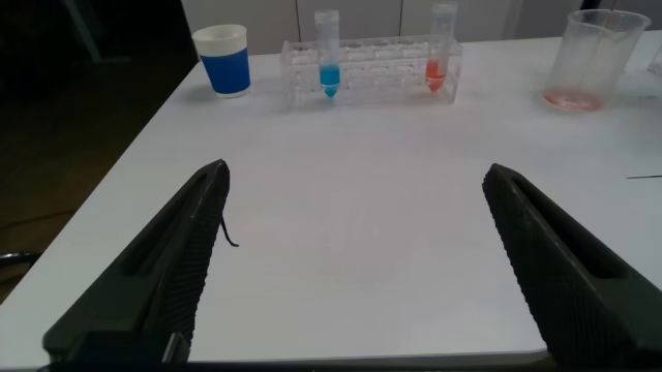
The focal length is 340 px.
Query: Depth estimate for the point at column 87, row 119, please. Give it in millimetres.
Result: around 2182 mm
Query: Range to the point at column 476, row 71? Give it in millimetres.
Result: around 540 mm
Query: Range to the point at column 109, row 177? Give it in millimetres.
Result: around 382 mm
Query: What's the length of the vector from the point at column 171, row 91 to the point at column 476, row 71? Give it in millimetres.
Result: around 2386 mm
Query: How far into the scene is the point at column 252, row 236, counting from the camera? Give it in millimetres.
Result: around 298 mm
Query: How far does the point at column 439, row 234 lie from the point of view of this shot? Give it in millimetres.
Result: around 288 mm
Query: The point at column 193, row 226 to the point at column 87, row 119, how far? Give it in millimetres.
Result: around 2632 mm
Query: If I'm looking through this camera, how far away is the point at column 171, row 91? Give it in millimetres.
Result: around 2429 mm
